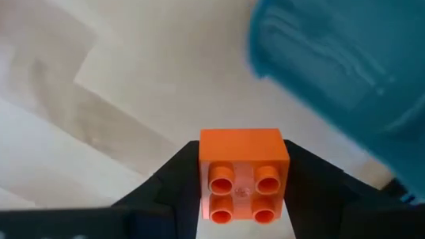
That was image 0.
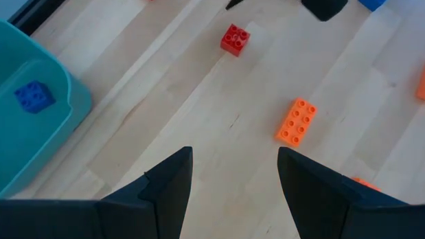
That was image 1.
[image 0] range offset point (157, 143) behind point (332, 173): 169 mm.
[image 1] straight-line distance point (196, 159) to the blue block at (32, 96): 230 mm.
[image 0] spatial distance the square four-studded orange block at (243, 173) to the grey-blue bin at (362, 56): 196 mm.
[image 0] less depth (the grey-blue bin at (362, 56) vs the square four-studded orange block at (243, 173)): The square four-studded orange block.
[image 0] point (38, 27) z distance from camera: 199 mm.
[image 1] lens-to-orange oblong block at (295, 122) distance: 305 mm.
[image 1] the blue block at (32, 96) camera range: 287 mm.
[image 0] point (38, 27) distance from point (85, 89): 59 mm.
